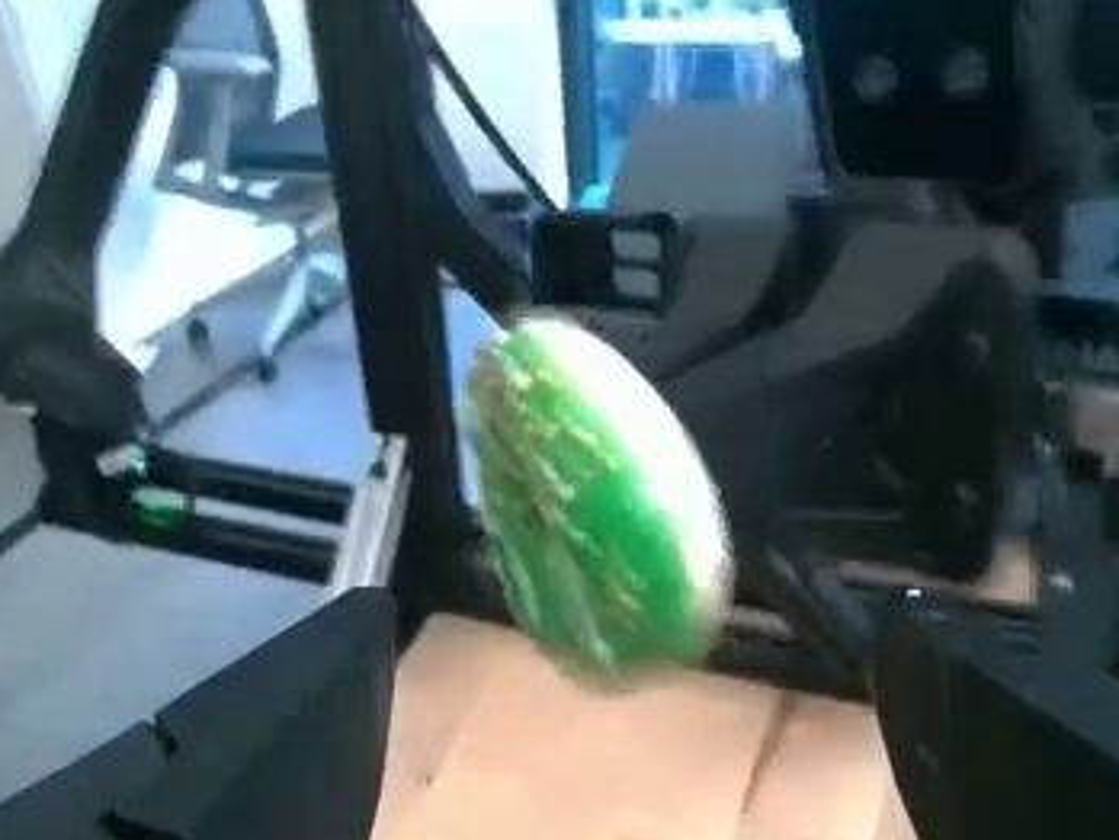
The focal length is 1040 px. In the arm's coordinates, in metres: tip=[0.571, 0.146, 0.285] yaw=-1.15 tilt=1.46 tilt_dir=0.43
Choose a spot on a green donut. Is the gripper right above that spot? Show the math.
Green donut: pixel (597, 495)
Spot straight below the gripper: below the picture
Offset right in the picture: about -0.004 m
Offset up in the picture: about 0.015 m
Picture right, in the arm's axes = (cos(yaw), sin(yaw)) = (cos(-1.15), sin(-1.15)) = (0.408, -0.913)
Picture up, in the arm's axes = (-sin(yaw), cos(yaw)) = (0.913, 0.408)
Move = offset right * picture right + offset up * picture up = -0.004 * (0.408, -0.913) + 0.015 * (0.913, 0.408) = (0.012, 0.010) m
New position = tip + move = (0.571, 0.146) + (0.012, 0.010) = (0.583, 0.156) m
Distance to move = sqrt(0.012^2 + 0.010^2) = 0.016 m
Lined up (within 0.02 m)? 0.016 < 0.02, so yes
